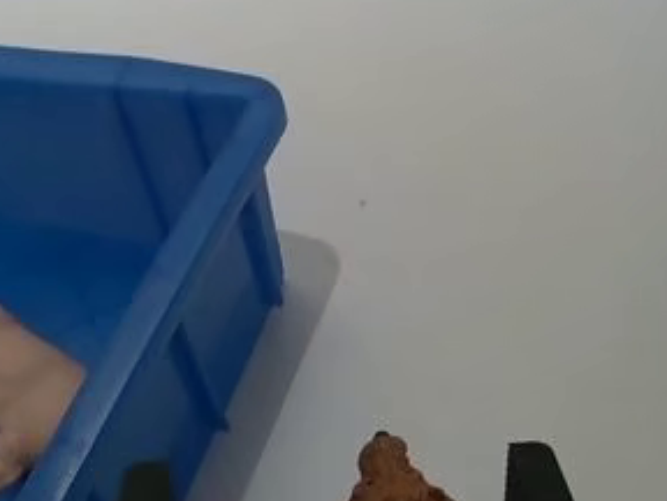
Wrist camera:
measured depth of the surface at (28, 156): 11.8 inches
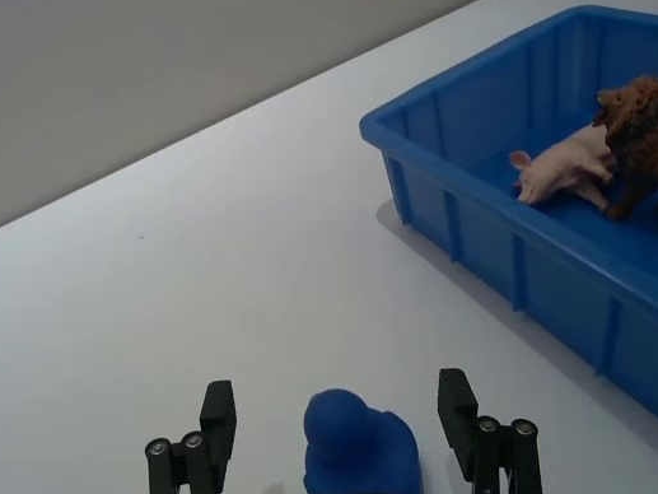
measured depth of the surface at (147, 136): 19.3 inches
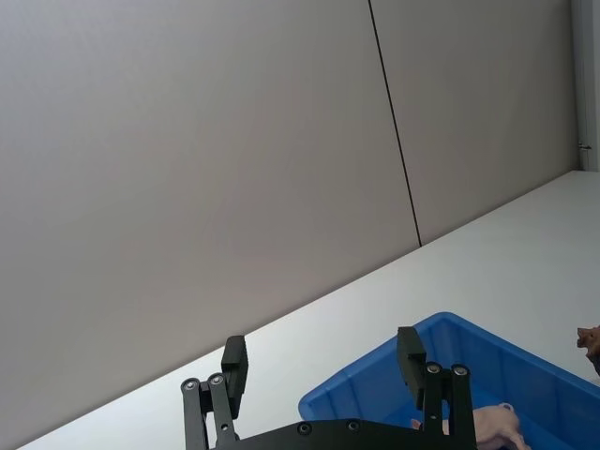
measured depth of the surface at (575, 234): 22.4 inches
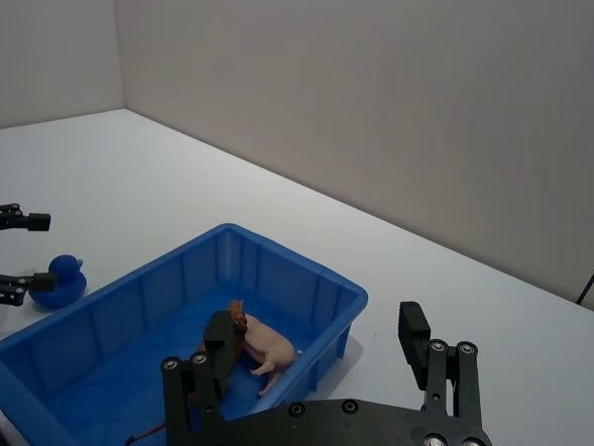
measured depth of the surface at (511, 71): 17.3 inches
